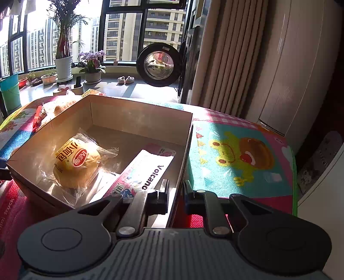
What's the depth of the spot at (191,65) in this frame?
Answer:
109.3 cm
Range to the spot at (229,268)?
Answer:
3.6 cm
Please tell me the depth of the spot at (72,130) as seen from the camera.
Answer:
24.0 cm
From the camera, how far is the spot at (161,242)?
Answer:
5.0 cm
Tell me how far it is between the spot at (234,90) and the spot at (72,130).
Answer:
75.9 cm
